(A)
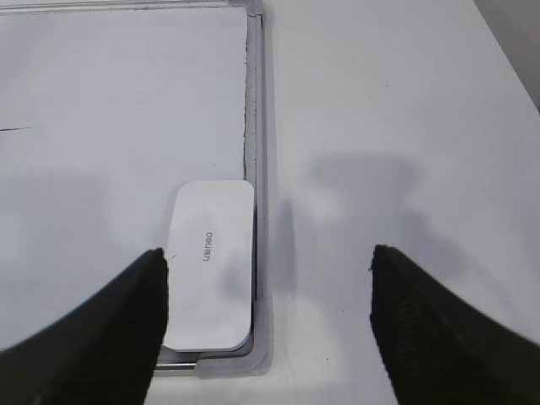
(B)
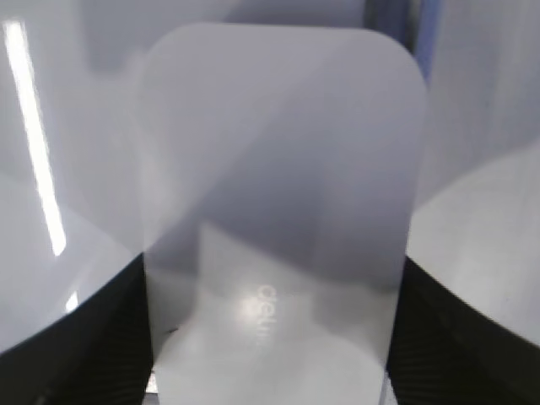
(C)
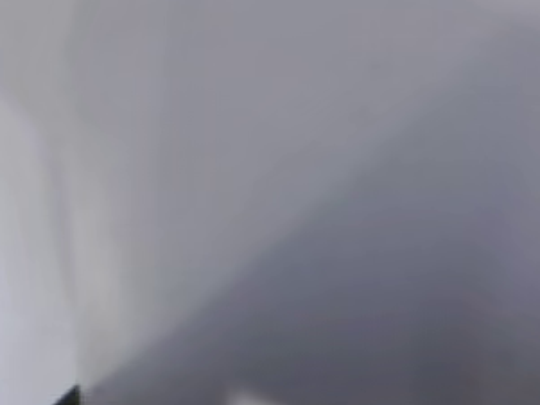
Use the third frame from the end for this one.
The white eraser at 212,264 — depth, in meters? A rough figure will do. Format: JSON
{"value_m": 0.29}

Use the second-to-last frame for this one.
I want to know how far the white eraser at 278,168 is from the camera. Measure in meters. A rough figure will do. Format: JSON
{"value_m": 0.09}

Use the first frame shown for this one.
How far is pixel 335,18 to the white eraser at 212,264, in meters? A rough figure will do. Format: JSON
{"value_m": 0.37}

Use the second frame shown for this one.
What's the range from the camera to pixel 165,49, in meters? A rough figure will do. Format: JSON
{"value_m": 0.08}

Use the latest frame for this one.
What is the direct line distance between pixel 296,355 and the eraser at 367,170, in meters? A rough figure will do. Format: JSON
{"value_m": 0.02}

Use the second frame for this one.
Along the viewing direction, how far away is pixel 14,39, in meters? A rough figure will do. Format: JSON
{"value_m": 0.12}

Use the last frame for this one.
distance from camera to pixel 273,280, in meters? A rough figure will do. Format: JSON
{"value_m": 0.09}

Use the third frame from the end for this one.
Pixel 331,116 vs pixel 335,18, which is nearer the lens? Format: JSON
{"value": "pixel 331,116"}

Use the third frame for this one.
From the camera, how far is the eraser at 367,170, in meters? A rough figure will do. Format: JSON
{"value_m": 0.09}

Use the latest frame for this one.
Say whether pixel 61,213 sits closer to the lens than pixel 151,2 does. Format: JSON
{"value": false}

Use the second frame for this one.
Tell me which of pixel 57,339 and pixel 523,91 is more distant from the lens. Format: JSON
{"value": "pixel 523,91"}

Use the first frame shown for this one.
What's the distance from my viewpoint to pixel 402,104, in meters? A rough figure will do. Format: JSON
{"value_m": 0.43}

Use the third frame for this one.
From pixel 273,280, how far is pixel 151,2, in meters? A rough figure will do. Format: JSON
{"value_m": 0.03}

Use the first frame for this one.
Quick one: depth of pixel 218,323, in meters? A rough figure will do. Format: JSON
{"value_m": 0.26}

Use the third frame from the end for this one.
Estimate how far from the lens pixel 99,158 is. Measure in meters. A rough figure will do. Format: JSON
{"value_m": 0.39}

